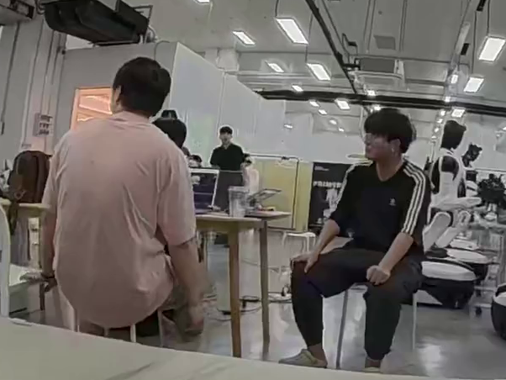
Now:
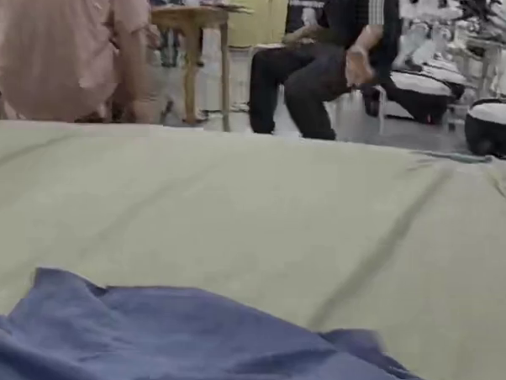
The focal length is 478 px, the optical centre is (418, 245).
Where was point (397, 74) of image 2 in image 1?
[425, 263]
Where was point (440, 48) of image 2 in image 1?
[461, 229]
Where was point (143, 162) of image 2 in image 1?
out of view
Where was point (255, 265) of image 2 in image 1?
out of view
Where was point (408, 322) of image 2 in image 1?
out of view
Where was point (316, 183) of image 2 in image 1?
out of view
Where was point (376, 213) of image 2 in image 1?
out of view
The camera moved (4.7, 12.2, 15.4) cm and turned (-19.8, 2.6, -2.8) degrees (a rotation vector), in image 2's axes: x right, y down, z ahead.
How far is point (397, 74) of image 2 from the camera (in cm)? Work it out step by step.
In image 1: (425, 263)
Lens distortion: too large to triangulate
Estimated depth ≈ 356.4 cm
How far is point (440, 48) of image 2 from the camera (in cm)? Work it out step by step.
In image 1: (461, 229)
Lens distortion: too large to triangulate
Estimated depth ≈ 410.9 cm
